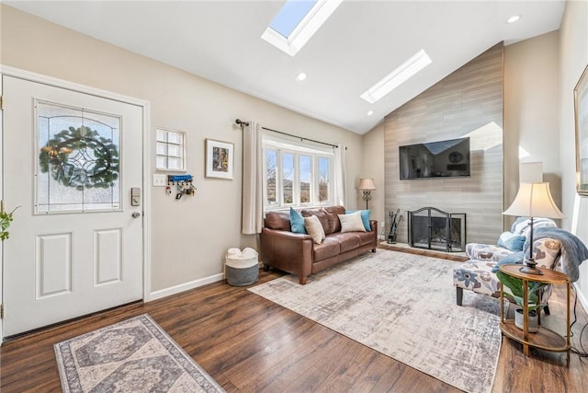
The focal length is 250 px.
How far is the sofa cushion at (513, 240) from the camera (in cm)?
280.5
